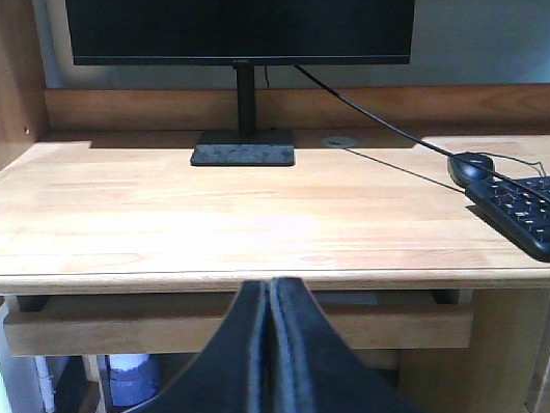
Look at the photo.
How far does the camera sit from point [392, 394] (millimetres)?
73

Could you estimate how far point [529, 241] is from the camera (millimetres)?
588

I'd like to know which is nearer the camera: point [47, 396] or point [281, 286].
point [281, 286]

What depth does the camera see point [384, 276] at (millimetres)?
560

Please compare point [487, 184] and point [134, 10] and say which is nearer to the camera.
point [487, 184]

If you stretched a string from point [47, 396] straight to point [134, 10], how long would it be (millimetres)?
860

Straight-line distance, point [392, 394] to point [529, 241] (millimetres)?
583

